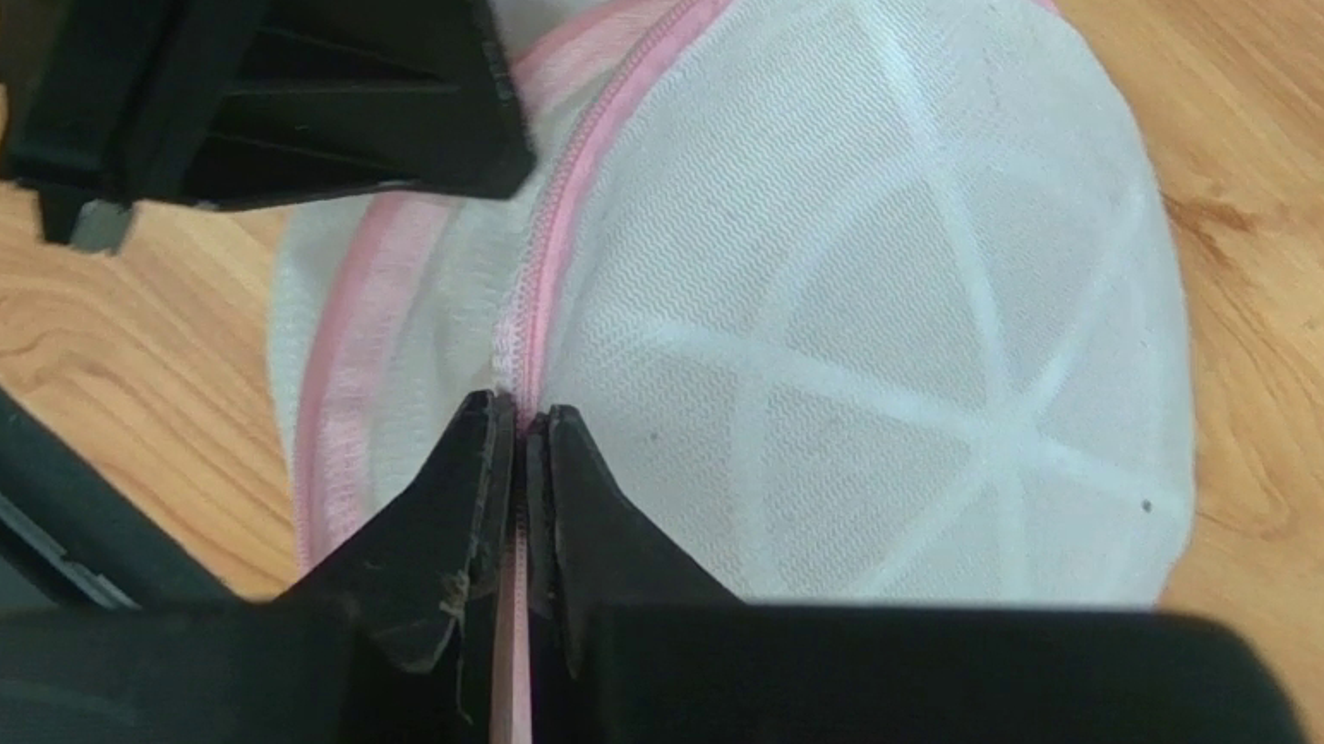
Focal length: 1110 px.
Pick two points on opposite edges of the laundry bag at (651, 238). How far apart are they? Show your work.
True span ≈ 18.2 cm
Endpoints: (290, 225), (1176, 258)
Span in pixels = √((1176 − 290)² + (258 − 225)²) = 887 px
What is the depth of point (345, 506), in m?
0.207
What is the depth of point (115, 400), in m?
0.247
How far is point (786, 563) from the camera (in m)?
0.176
